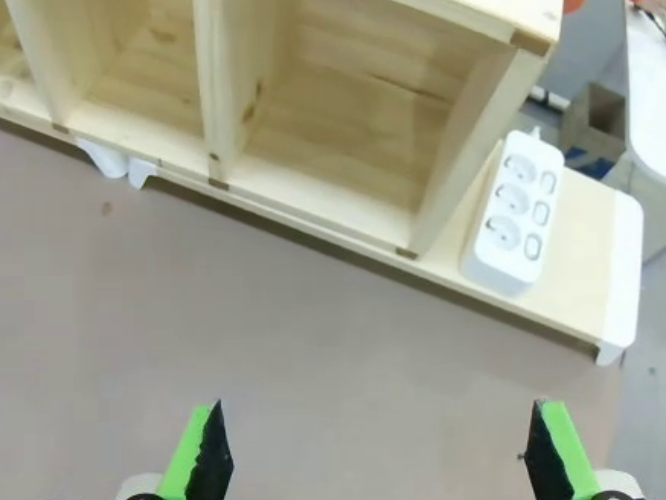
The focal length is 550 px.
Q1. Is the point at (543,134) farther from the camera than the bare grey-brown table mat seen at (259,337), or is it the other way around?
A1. The point at (543,134).

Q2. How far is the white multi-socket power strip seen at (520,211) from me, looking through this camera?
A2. Approx. 52.0 cm.

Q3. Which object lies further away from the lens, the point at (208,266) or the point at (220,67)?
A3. The point at (208,266).

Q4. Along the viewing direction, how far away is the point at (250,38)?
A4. Approx. 41.4 cm.

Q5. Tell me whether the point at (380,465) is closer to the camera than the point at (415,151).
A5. Yep.

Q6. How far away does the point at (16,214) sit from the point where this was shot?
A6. Approx. 54.0 cm.

